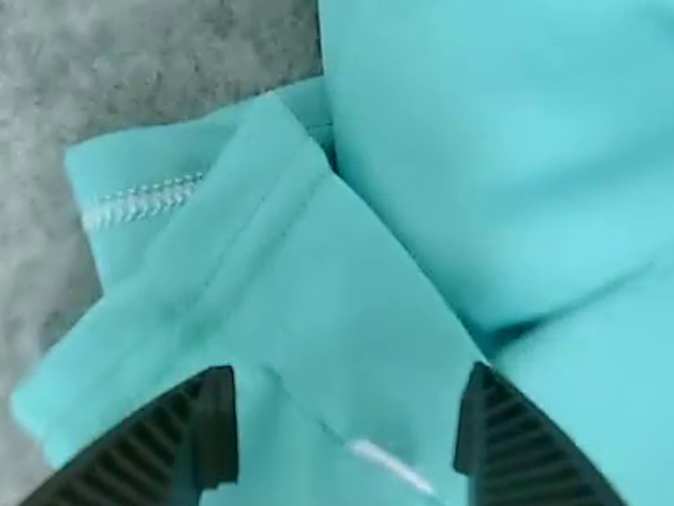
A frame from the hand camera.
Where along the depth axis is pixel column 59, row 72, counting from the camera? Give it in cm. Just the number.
16.2

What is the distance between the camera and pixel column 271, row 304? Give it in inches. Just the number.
5.8

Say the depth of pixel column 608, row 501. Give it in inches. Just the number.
3.7

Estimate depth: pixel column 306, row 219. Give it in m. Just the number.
0.149

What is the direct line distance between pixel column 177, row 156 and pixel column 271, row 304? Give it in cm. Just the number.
3.7

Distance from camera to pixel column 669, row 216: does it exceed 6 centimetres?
yes

